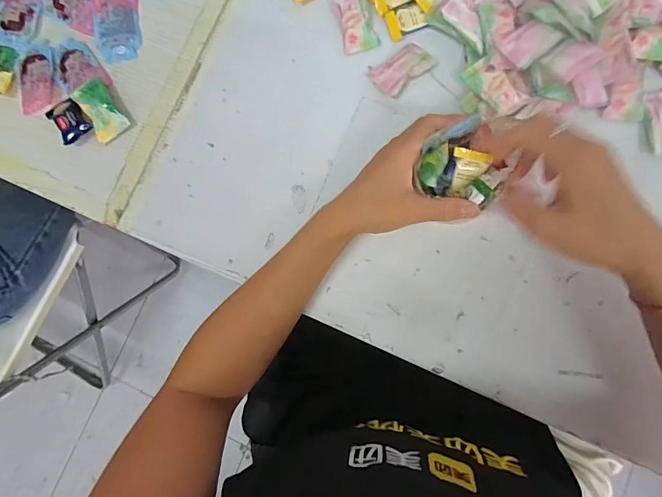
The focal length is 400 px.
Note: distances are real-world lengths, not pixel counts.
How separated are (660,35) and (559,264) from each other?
233mm

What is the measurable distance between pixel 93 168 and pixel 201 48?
18.3 cm

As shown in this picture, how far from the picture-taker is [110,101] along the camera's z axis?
44.1 cm

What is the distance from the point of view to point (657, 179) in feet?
1.229

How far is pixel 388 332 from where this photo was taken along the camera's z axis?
1.264 ft

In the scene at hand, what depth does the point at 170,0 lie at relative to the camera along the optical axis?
18.17 inches

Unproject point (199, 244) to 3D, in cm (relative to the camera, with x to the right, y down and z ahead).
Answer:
(-13.8, -0.5, 42.2)

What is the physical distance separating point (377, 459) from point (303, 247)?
17.3 centimetres

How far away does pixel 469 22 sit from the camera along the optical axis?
38.3 centimetres

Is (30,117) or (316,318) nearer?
(316,318)

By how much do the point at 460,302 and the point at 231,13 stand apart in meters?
0.405

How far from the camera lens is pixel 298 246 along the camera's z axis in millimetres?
350

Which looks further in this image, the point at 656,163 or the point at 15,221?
the point at 15,221

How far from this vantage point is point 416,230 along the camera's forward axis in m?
0.393

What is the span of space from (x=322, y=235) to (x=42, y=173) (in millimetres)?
348

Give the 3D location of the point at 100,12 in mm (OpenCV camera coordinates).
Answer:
(-267, -274, 458)

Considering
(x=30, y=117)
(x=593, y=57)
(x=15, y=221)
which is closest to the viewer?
(x=593, y=57)

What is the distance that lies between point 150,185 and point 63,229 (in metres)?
0.448

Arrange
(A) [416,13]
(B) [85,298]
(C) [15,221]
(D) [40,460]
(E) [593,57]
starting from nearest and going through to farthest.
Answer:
(E) [593,57] < (A) [416,13] < (C) [15,221] < (B) [85,298] < (D) [40,460]

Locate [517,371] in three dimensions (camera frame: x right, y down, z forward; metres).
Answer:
(0.173, 0.114, 0.369)

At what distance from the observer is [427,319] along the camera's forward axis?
15.08 inches

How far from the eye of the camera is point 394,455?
0.292 m

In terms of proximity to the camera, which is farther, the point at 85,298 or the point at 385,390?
the point at 85,298
